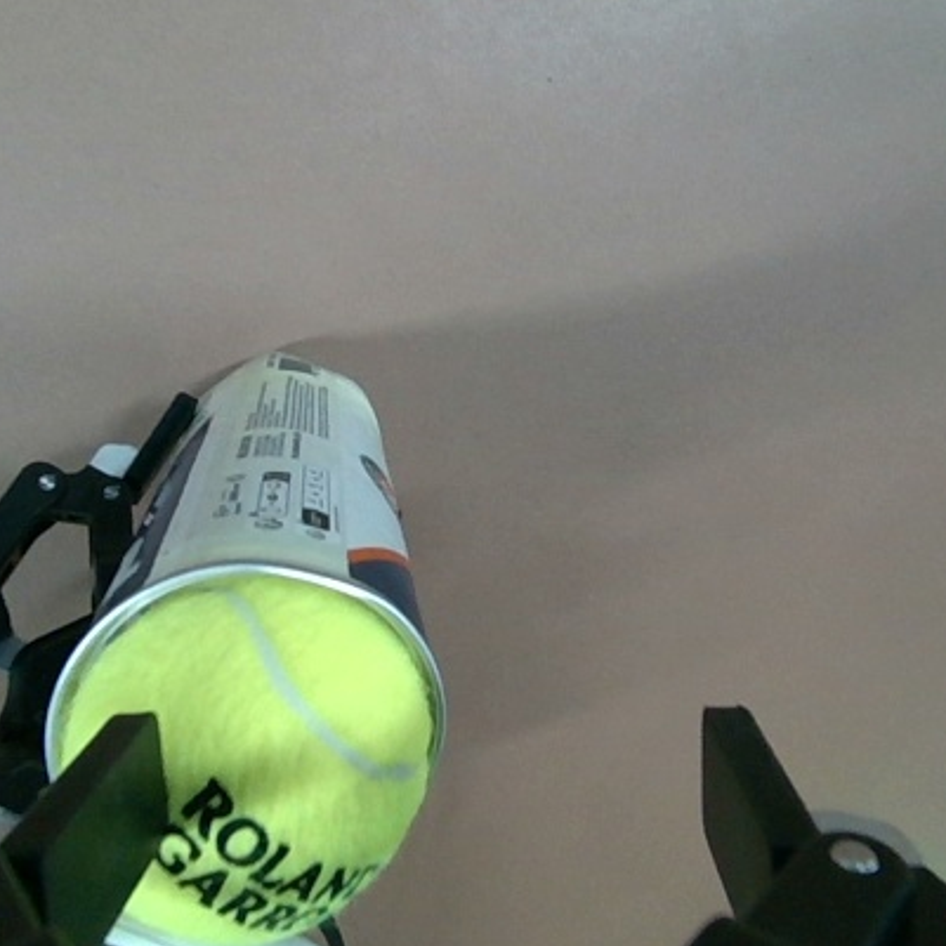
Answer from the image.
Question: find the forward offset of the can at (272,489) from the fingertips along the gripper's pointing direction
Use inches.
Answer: 1.7 in

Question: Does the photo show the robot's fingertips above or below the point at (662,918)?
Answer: above

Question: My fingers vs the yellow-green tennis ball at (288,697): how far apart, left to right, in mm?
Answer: left: 25 mm

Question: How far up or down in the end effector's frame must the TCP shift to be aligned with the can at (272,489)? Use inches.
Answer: up: 1.3 in

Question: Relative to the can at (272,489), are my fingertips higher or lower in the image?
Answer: lower

